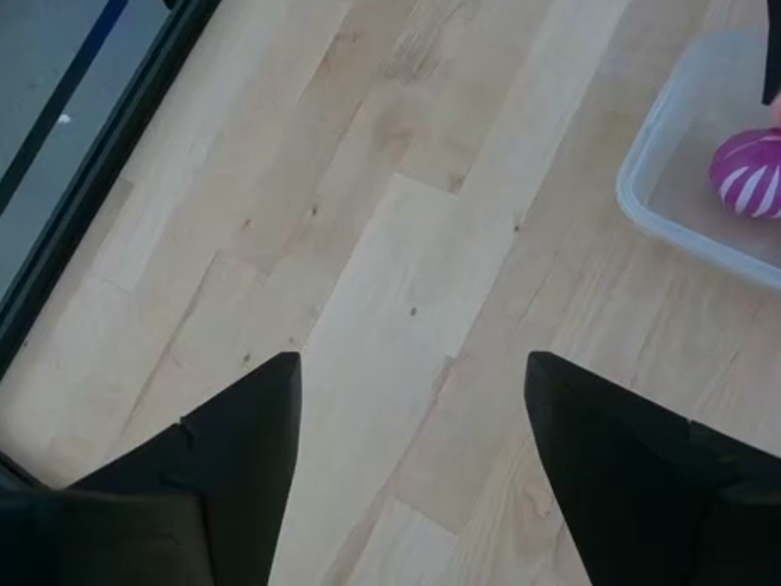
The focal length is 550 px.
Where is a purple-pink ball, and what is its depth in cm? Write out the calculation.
Location: (773, 169)
Edges: (772, 129), (772, 216)
Span in the image = 216 - 129 = 87 px
Actual span ≈ 4.6 cm
Distance = focal length · actual span / span in the image = 550 · 4.6 / 87 = 29.1 cm
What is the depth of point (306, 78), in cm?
41.2
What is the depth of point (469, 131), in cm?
37.3
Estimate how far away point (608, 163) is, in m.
0.346
